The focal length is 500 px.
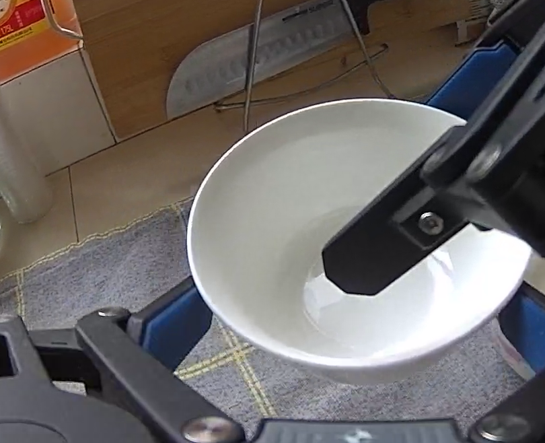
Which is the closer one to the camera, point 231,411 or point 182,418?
point 182,418

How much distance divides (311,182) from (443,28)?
1.450ft

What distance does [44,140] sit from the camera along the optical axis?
45.6 cm

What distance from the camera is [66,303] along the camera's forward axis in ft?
1.135

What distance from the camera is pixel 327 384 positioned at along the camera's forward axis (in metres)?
0.262

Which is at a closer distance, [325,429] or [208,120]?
[325,429]

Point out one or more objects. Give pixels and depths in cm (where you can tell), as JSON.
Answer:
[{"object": "white bowl", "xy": [295, 196], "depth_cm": 18.8}, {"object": "wire rack", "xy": [251, 46]}, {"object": "grey checked cloth", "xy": [93, 270], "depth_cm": 36.1}]

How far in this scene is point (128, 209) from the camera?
0.410m

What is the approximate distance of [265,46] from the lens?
38.8 centimetres

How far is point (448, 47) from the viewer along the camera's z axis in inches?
19.68

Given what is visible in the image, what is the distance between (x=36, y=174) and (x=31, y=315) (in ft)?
0.466

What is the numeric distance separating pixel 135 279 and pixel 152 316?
233 millimetres

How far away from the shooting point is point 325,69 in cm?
50.5

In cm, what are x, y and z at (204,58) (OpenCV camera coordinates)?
(-5.6, -12.6, 37.8)

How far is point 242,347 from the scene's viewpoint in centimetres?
29.1

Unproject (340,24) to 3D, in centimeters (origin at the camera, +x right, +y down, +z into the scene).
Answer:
(5.5, -16.5, 39.8)

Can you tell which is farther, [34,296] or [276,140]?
[34,296]

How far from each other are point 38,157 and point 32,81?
3.09 inches
